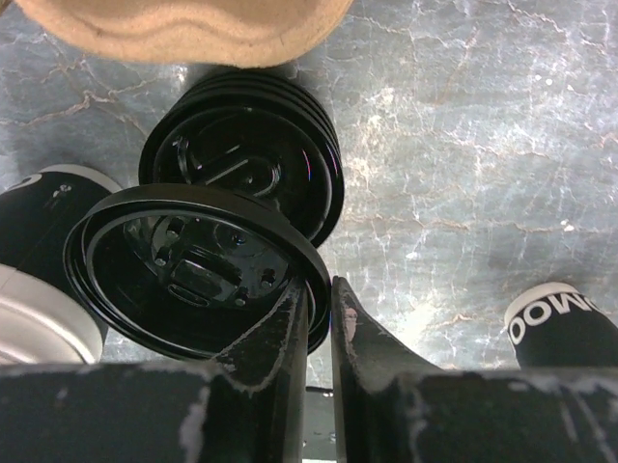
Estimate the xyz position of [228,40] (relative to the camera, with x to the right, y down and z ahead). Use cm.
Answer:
(-2.5, -6.0, 13.1)

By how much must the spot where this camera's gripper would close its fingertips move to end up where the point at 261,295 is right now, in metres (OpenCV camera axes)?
(-0.022, 0.006, 0.016)

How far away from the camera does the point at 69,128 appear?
222 millimetres

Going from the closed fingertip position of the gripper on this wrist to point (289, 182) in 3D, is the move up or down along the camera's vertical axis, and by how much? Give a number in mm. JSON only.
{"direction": "up", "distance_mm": 41}

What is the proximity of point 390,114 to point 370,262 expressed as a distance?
4.18 inches

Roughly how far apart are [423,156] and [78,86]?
186mm

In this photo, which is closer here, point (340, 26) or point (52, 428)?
point (52, 428)

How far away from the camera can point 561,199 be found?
0.265m

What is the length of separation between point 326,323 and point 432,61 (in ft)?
0.484

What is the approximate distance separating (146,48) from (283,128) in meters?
0.061

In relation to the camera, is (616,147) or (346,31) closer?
(346,31)

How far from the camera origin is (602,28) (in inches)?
8.03

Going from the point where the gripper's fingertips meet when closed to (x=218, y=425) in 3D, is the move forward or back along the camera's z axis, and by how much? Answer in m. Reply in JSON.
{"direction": "back", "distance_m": 0.117}

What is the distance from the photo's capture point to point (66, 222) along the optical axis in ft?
0.638

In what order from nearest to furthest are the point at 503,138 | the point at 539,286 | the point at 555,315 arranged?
1. the point at 503,138
2. the point at 555,315
3. the point at 539,286

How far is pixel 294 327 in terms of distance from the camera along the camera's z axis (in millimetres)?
96

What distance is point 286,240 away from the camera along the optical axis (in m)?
0.132

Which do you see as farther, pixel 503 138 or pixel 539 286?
pixel 539 286

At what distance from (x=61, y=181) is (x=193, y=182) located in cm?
8.5

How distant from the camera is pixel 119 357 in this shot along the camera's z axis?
32.7 cm

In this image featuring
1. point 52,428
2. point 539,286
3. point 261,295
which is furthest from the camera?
point 539,286

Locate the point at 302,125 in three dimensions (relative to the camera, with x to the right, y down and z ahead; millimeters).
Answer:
(-2, -44, 174)

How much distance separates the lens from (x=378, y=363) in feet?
0.243

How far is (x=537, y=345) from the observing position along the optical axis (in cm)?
28.0

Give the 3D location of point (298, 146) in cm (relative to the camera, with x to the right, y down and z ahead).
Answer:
(-0.4, -3.6, 17.8)

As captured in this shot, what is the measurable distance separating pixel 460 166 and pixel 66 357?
219 mm

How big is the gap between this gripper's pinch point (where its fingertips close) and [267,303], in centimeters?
2.8
